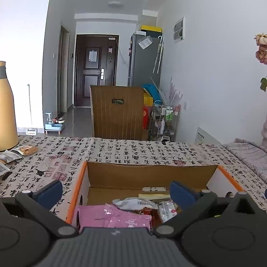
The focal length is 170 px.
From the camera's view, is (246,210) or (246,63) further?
(246,63)

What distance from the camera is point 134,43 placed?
2701 millimetres

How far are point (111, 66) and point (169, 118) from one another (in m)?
3.100

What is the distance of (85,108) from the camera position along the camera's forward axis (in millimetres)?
4271

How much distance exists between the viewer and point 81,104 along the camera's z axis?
4.531 meters

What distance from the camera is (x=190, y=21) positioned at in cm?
163.3

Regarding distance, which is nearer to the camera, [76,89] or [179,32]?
[179,32]

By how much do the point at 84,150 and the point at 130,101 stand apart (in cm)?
73.3

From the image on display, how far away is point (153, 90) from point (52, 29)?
2076 millimetres

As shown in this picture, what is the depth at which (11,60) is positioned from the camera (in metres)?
2.030

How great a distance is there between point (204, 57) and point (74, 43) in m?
3.746

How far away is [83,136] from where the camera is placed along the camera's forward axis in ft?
8.554

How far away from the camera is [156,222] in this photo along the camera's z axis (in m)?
0.280

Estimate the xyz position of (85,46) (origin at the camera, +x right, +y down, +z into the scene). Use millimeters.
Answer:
(-1272, -2435, 4077)

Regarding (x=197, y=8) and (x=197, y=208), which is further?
(x=197, y=8)

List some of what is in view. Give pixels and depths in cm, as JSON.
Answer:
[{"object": "box", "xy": [165, 173], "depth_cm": 37.4}, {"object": "pink packet", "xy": [114, 218], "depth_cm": 21.0}, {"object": "crumpled silver wrapper", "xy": [134, 202], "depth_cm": 27.3}, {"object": "worktop", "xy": [120, 150], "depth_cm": 57.3}]

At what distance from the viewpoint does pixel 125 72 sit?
445.9cm

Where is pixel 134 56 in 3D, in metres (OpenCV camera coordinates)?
(0.043, -1.371, 2.787)
